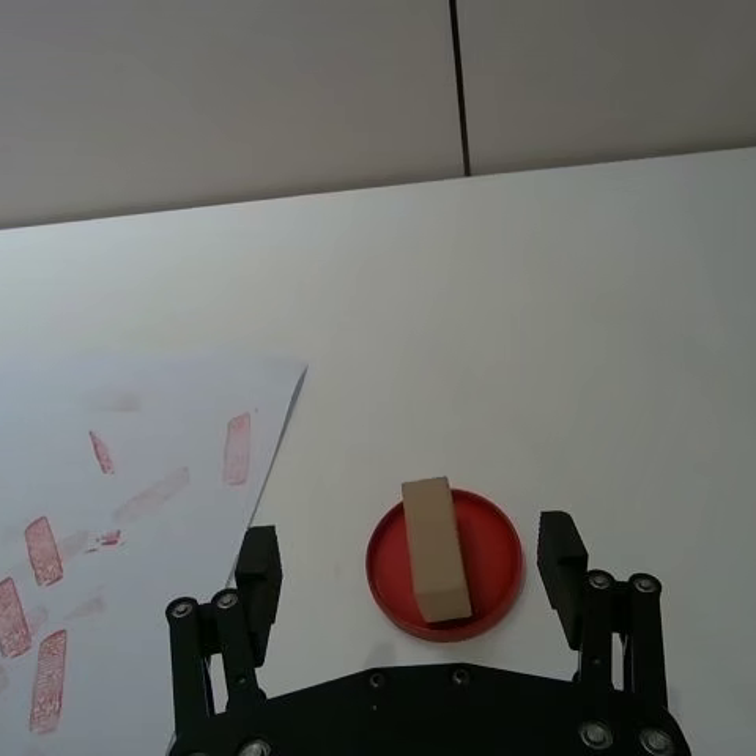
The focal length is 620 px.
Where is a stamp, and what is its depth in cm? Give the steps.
Pixel: (433, 550)
Edge pixels: (422, 479), (446, 620)
Span in the image = √((446 - 422)² + (620 - 479)²) = 143 px
Actual span ≈ 5.3 cm
Depth = focal length · actual span / span in the image = 620 · 5.3 / 143 = 23.0 cm
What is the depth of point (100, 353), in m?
0.389
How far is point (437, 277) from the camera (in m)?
0.379
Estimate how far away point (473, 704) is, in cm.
10.6
